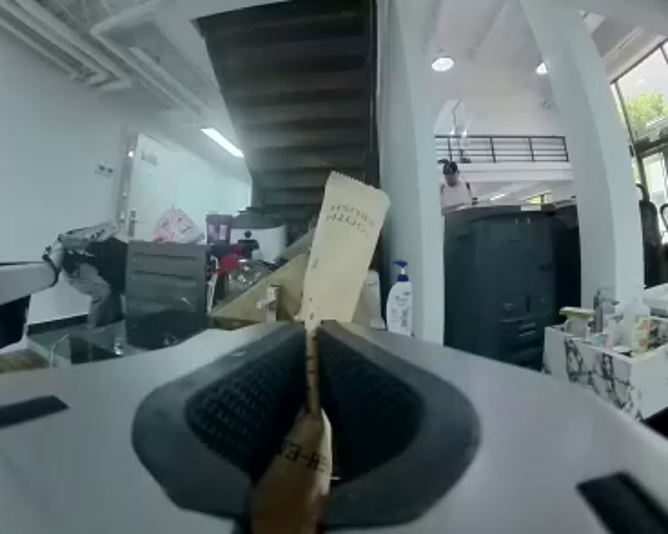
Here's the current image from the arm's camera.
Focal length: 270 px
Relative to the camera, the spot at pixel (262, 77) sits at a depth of 1.88 metres.
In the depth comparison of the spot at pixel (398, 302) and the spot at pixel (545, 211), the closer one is the spot at pixel (398, 302).
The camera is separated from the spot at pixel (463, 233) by 1.33 metres.
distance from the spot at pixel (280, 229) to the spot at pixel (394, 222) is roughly 0.89 metres
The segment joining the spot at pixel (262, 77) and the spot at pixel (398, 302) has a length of 2.10 metres.
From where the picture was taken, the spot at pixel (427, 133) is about 1.18 metres away.
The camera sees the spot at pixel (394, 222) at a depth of 2.09 metres.
